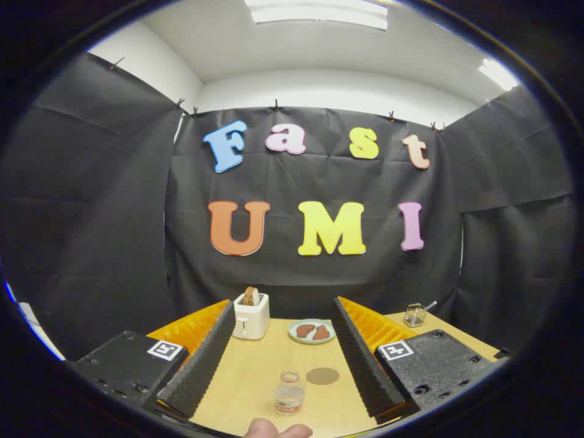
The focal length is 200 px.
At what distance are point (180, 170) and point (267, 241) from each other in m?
0.68

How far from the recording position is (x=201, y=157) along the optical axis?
41.09 inches

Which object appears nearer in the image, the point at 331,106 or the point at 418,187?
the point at 418,187

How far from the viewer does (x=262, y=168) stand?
1.05m

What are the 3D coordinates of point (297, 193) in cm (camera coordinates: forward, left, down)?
(102.4, -2.7, -15.4)

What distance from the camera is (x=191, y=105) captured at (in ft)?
3.62

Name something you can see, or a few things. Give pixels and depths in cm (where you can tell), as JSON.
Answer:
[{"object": "white toaster", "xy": [252, 318], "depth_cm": 60.4}, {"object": "small clear glass vessel", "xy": [289, 392]}, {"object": "round brown coaster", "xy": [323, 376]}, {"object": "pale plate", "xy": [294, 334], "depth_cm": 66.6}, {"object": "small wire basket", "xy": [415, 316]}, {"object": "wooden table", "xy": [253, 371], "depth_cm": 41.8}]

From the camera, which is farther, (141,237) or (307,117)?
(307,117)

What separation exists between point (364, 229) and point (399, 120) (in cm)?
101.8

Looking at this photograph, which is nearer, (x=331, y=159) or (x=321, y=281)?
(x=321, y=281)

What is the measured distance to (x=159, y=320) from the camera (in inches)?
28.86

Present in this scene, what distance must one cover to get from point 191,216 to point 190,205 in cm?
7.0

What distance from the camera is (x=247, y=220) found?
97.7 cm

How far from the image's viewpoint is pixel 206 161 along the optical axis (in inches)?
41.06

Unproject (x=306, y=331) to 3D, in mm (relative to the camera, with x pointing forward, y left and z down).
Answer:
(682, -65, 517)

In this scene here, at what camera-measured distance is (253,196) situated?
1.01 m

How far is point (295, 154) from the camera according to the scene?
3.506 feet

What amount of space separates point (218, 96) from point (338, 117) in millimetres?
952
